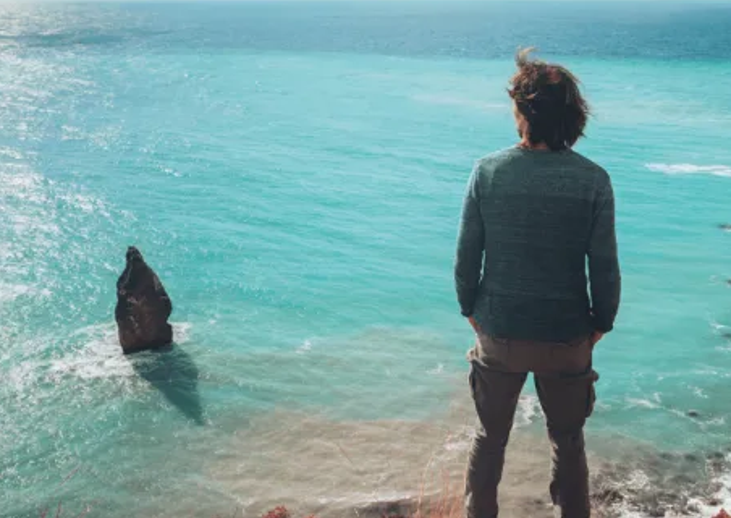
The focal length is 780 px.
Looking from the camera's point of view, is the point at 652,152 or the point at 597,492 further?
the point at 652,152

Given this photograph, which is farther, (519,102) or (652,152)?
(652,152)

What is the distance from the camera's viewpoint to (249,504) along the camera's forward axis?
17.4 metres

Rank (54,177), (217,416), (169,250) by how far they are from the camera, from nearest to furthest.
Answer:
(217,416), (169,250), (54,177)

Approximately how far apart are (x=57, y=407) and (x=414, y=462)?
33.0 ft

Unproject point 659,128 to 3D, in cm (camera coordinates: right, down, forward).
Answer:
(2383, -1060, 6296)

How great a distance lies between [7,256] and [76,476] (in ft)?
57.0

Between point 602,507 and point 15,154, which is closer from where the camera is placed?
point 602,507

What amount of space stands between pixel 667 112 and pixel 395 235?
146ft

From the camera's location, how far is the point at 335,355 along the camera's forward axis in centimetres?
2497

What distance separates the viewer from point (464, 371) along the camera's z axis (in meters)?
23.8

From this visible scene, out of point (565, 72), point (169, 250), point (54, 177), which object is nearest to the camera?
point (565, 72)

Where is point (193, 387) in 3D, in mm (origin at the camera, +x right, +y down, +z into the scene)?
(-4940, 3663, 22712)

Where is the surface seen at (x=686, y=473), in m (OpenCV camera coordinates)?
(7.19, 4.78, 17.87)

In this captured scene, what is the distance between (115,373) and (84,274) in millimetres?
9185

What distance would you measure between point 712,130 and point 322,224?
39.1m

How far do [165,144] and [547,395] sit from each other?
5490 centimetres

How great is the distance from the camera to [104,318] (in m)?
27.3

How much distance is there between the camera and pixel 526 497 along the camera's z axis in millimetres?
16943

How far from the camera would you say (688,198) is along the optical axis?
42313 mm

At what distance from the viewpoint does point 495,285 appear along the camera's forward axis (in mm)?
4746

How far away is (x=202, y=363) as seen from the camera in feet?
79.5

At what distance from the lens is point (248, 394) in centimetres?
2252
